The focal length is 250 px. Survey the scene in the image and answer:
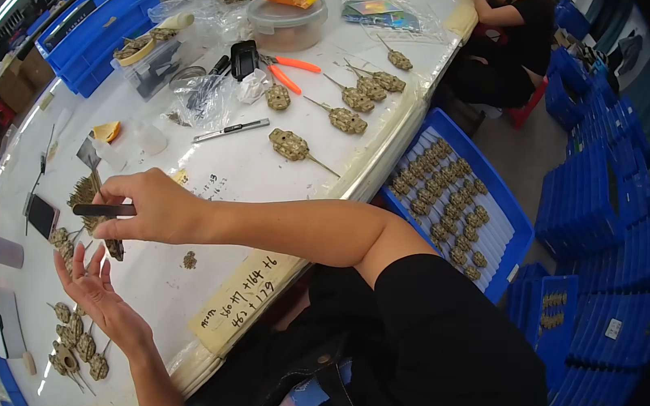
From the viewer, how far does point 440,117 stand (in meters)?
0.727

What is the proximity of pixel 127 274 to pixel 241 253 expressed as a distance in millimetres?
204

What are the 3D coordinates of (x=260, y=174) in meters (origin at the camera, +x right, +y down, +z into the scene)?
(-0.092, -0.041, 0.347)

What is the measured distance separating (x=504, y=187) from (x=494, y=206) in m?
0.074

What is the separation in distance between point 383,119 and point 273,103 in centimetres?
18.3

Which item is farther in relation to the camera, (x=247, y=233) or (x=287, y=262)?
(x=287, y=262)

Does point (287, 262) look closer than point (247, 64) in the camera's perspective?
Yes

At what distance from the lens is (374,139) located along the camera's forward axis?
37.7 cm

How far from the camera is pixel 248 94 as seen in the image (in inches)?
14.74

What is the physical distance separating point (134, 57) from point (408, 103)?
529 millimetres

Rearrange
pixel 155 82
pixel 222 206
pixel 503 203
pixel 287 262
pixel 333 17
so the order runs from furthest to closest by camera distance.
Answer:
pixel 503 203 > pixel 333 17 > pixel 155 82 > pixel 287 262 > pixel 222 206

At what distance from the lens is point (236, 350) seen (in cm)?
42.1

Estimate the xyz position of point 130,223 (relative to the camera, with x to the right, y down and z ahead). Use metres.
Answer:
(-0.166, 0.019, 0.165)

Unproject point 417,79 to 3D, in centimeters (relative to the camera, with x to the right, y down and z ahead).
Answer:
(19.3, -24.6, 43.5)

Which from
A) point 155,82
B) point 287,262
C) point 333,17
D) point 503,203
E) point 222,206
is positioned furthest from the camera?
point 503,203

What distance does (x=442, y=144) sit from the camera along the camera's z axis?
28.82 inches

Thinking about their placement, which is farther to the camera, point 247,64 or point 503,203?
point 503,203

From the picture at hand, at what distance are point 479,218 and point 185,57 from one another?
0.886 meters

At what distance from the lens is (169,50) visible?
396 millimetres

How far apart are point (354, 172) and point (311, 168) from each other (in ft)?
0.201

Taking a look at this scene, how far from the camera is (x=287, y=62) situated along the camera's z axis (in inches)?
16.54

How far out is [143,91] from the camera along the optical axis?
369 millimetres

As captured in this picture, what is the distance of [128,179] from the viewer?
16.2cm
